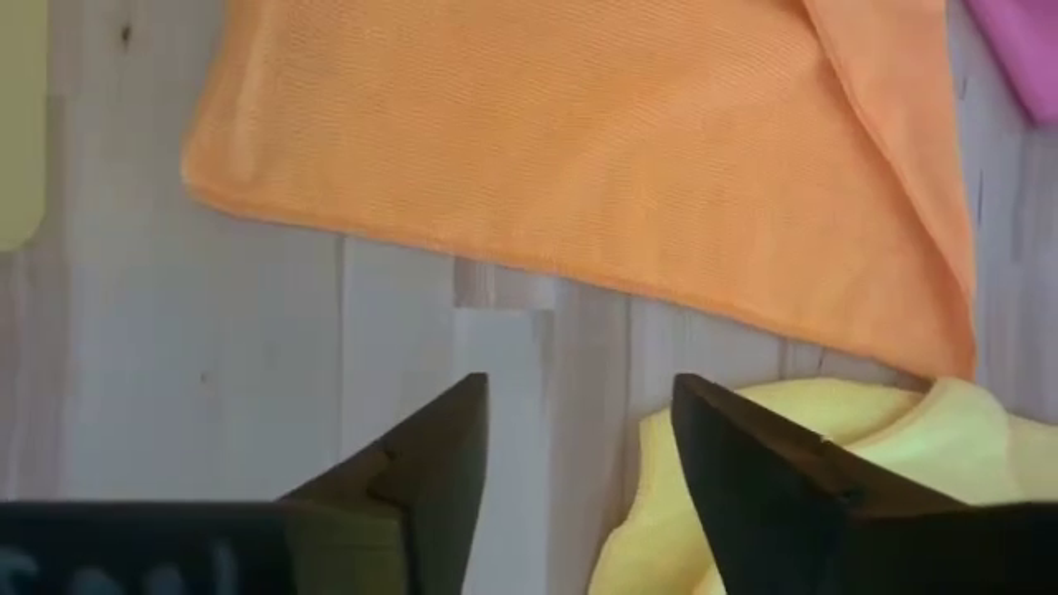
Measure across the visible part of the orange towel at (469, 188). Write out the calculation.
Real size ≈ 35.9 cm
Opposite edges: (194, 188), (961, 188)
Size in the image = 961 − 194 = 767 px
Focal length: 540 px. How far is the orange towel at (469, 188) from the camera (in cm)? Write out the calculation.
Distance from the camera = focal length × real size / size in the image = 540 × 35.9 / 767 = 25.3 cm
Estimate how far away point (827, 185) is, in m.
0.26
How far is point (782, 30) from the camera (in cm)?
25.2
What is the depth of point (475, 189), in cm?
22.2
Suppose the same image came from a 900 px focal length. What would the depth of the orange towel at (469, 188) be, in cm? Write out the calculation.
Distance from the camera = focal length × real size / size in the image = 900 × 35.9 / 767 = 42.1 cm
